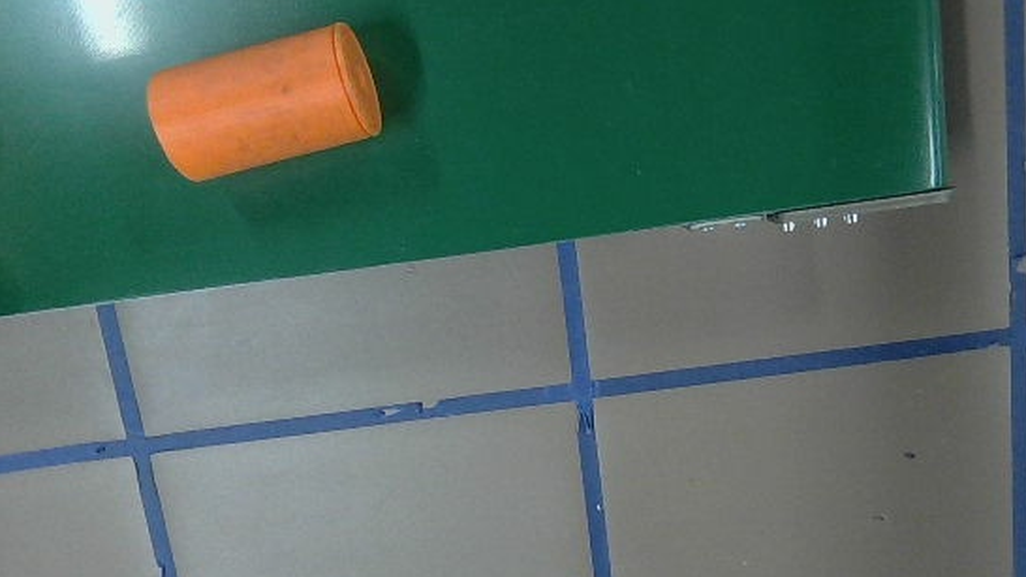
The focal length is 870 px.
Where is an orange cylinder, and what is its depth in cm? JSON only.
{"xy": [258, 106], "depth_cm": 35.1}
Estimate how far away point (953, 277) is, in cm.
46.4
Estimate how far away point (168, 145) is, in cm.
35.5
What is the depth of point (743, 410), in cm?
47.8
